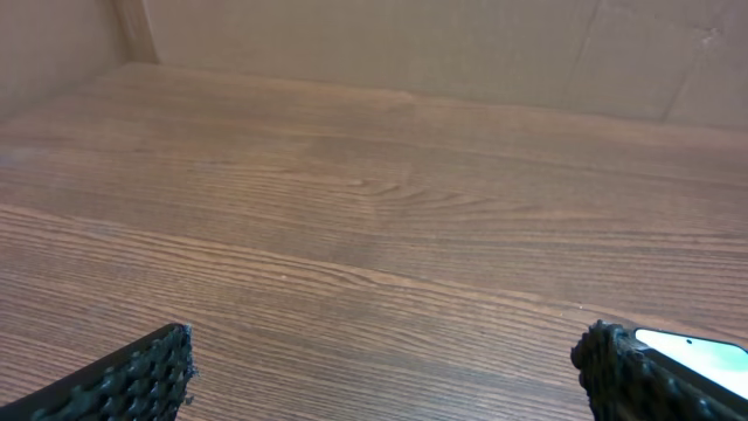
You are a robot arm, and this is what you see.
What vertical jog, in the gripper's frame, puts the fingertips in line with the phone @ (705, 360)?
Down: 12.7 cm
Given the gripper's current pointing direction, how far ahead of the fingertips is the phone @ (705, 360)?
Around 11.1 cm
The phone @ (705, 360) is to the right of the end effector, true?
Yes
